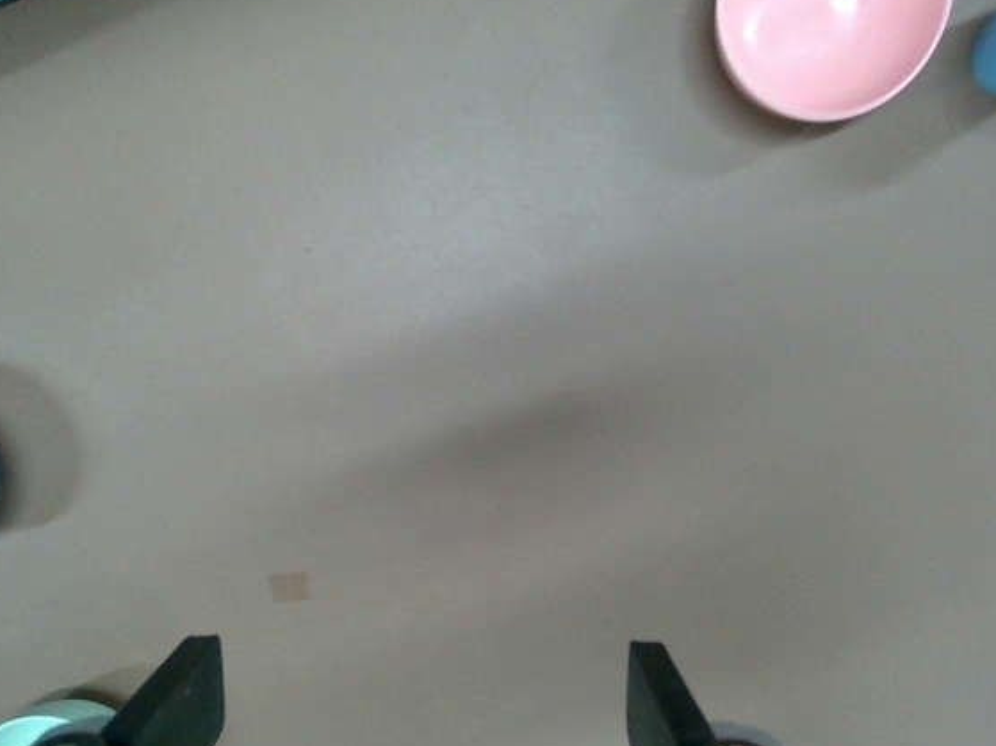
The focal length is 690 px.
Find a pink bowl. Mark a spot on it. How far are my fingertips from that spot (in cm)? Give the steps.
Where the fingertips would meet: at (431, 654), depth ≈ 16.4 cm
Pink bowl: at (832, 38), depth ≈ 44.3 cm
Ahead = object depth − fingertip depth = 44.3 − 16.4 = 27.9 cm
Right of the fingertips ≈ 24.2 cm
Down from the fingertips ≈ -29.7 cm
Straight-line distance = √(ahead² + right² + down²) = √(27.9² + 24.2² + (-29.7)²) = 47.4 cm
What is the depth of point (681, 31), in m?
0.46
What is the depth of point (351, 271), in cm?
49.6
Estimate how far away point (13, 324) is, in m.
0.51
